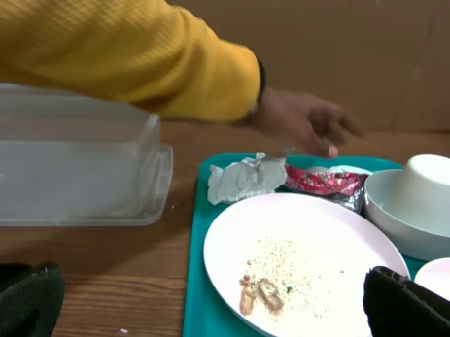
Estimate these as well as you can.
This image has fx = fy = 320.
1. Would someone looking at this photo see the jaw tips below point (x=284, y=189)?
Yes.
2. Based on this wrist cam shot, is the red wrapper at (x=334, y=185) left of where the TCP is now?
no
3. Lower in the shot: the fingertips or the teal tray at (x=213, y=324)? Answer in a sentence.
In the shot, the teal tray at (x=213, y=324) appears lower than the fingertips.
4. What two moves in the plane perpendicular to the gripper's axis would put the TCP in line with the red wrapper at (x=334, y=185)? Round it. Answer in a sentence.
The gripper should go 14 centimetres to the right and 11 centimetres down.
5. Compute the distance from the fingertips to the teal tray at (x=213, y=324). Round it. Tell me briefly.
Close to 19 centimetres.
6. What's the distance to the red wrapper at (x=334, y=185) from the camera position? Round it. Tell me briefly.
I'd estimate 37 centimetres.
